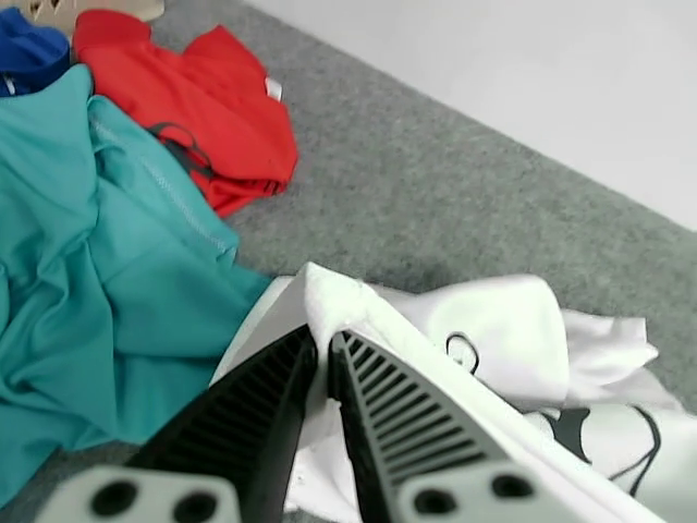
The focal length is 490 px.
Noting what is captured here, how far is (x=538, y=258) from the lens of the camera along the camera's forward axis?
1.215 feet

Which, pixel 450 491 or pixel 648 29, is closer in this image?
pixel 450 491

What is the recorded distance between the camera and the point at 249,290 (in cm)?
29.6

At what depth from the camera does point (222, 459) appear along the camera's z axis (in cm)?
8.4

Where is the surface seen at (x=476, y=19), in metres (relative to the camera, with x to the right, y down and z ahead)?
(0.111, -0.192, 0.404)

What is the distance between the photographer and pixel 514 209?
0.391 metres

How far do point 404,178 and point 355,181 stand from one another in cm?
4.1

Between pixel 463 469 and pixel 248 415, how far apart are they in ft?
0.136

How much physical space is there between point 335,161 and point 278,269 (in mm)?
104

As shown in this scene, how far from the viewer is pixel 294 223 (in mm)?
333

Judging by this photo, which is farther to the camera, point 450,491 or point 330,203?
point 330,203

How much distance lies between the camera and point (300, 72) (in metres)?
0.414

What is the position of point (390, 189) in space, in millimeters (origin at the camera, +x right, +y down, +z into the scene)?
(38, -50, 368)

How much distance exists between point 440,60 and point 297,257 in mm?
239

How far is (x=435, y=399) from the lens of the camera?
9.7 centimetres

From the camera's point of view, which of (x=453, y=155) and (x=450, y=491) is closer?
(x=450, y=491)

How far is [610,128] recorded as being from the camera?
40.8 centimetres

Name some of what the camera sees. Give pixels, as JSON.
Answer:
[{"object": "teal shirt", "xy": [97, 263]}, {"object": "blue shirt", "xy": [27, 49]}, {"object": "white cloth", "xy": [513, 326]}, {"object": "red shirt", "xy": [196, 97]}]
